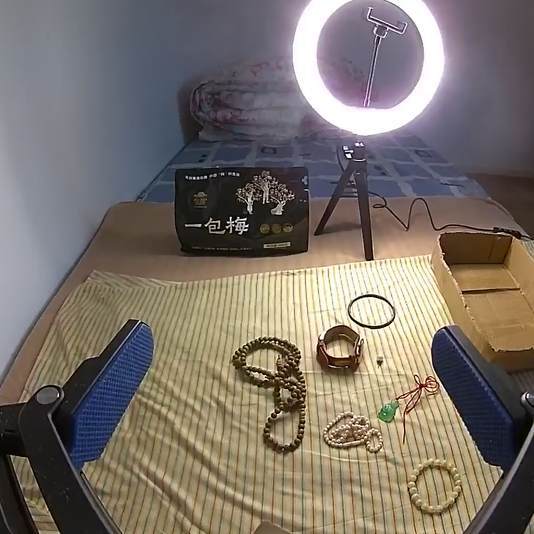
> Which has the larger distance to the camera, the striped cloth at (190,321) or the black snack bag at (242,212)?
black snack bag
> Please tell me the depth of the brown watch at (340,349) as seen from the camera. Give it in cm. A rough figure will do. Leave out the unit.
41
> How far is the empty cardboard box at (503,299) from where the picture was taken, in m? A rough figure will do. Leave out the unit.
0.46
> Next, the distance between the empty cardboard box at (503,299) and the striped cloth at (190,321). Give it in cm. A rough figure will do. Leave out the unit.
49
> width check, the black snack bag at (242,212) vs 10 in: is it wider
no
